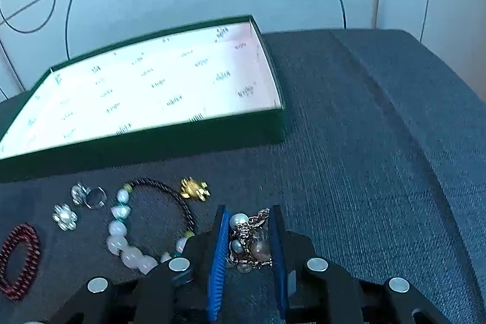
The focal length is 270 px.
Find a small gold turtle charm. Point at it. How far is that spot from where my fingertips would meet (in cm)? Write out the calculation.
Where the fingertips would meet: pixel (251, 222), depth: about 12.9 cm
Small gold turtle charm: pixel (190, 188), depth: about 18.1 cm
Forward = object depth - fingertip depth = 18.1 - 12.9 = 5.2 cm
Right of the fingertips: about -4.2 cm
Down from the fingertips: about -0.9 cm
Total distance = sqrt(forward^2 + right^2 + down^2) = sqrt(5.2^2 + (-4.2)^2 + (-0.9)^2) = 6.7 cm
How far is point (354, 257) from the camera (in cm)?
13.9
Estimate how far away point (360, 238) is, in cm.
14.7
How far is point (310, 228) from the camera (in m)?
0.156
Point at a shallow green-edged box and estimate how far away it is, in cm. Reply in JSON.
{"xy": [195, 88], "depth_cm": 27.3}
